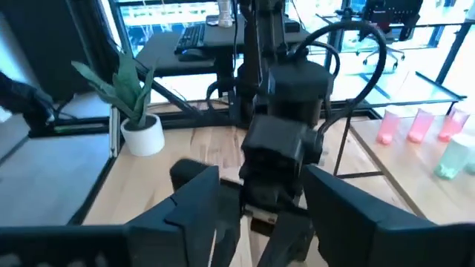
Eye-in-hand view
To centre the pink-red bottle @ [456, 119] in view, should the wrist camera pan right or left?
Right
To push the pink bottle @ [424, 117] off the nearer of the photo's left and right edges, which side of it do I poke, left or right?
Left
